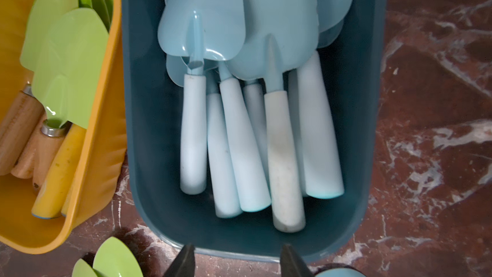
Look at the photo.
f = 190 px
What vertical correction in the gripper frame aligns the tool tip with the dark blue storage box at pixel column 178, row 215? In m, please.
It's 0.038 meters down in the gripper's frame.

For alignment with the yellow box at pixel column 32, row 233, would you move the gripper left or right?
Left, judging by the image.

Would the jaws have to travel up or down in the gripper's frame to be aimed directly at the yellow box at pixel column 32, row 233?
It's down.

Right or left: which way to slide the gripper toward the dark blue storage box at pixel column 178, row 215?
The dark blue storage box at pixel column 178, row 215? left.

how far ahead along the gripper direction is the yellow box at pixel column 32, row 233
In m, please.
It's 0.062 meters.

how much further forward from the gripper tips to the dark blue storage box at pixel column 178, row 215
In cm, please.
5.7 centimeters or so.

